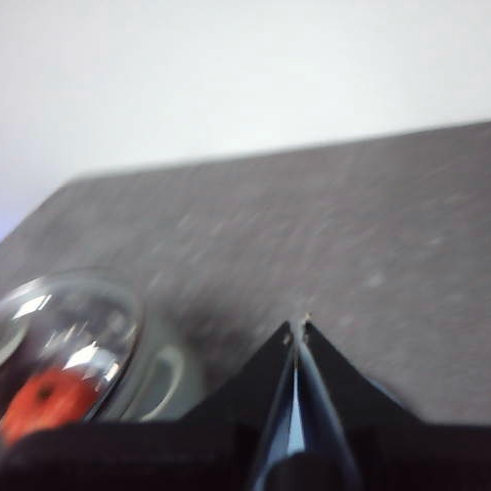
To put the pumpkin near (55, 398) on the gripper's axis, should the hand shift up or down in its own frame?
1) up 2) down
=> 2
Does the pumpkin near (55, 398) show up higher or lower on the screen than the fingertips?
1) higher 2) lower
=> 2
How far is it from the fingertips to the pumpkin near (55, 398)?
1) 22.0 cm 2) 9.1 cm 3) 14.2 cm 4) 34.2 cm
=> 4
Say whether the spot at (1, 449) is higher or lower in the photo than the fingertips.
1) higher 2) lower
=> 2
